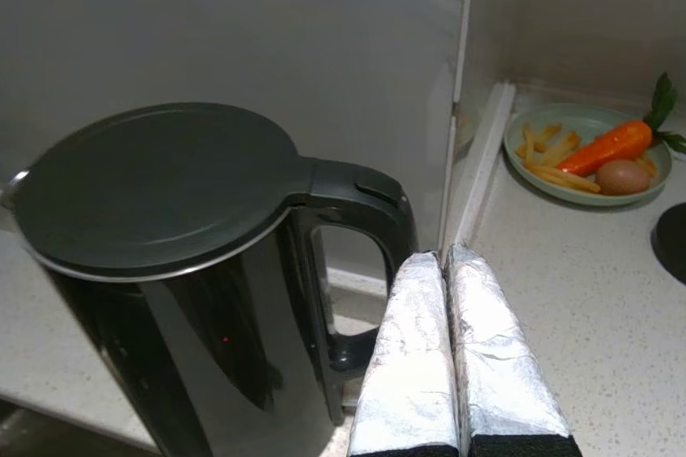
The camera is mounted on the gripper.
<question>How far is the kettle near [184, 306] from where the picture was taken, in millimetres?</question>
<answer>225 millimetres</answer>
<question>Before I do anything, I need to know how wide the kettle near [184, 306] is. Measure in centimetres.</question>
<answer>15.9 centimetres</answer>
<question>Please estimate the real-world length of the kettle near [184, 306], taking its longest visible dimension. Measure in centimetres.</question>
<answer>22.8 centimetres</answer>
